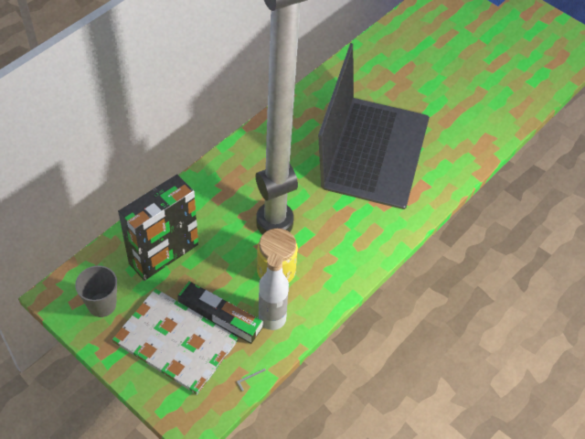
### the depth at the box located at (159, 227)? [centimetres] Leave out the unit.
187

### For the log: distance between the bottle located at (273, 294) and the box located at (159, 227)? [centimetres] Leave out the unit.
28

### Please report the distance between the lens and the bottle located at (273, 294). [centimetres] Leave out the unit.
181

### Which one is farther, camera-wise: the point at (295, 48) or the cup located at (98, 288)?
cup located at (98, 288)

### the point at (437, 236) further than 500 cm from cam
(yes/no)
No

### Which is closer: the point at (192, 339), the point at (390, 26)?
point at (192, 339)

### The cup located at (98, 288) from the point at (295, 48), distance? [centimetres] Leave out the unit.
70

### Is the point at (551, 72) located more distant from the camera compared to the point at (178, 319)? (yes/no)
Yes

